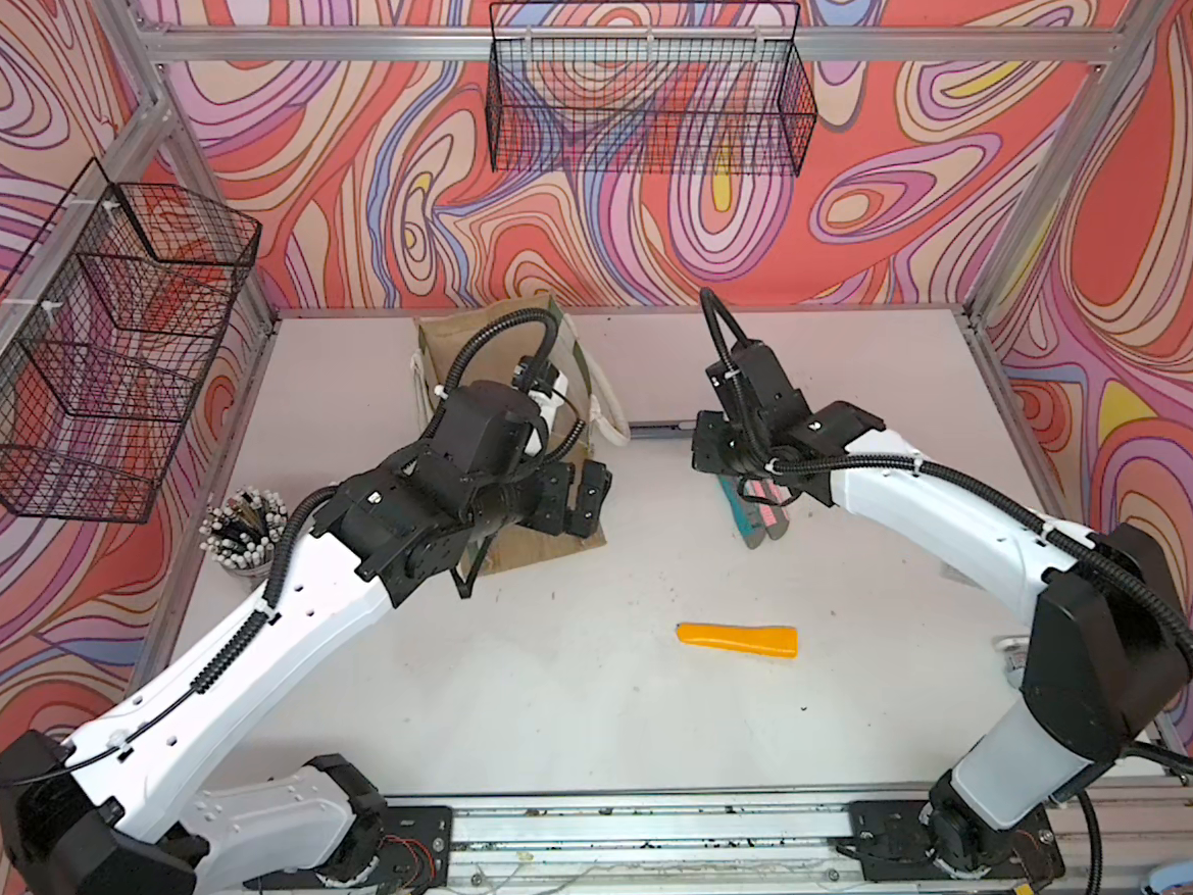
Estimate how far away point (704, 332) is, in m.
0.68
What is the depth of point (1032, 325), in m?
1.14
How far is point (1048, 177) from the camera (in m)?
1.05
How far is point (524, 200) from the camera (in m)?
1.11
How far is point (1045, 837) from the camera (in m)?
0.75
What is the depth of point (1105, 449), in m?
0.97
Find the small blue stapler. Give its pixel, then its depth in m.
(1186, 881), 0.714 m
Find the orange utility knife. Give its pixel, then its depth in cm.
(750, 640), 88.1 cm
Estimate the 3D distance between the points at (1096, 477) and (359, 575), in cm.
96.4
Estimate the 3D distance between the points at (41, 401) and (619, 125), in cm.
74.2
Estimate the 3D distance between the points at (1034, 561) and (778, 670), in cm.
45.1
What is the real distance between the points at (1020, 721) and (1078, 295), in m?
0.69
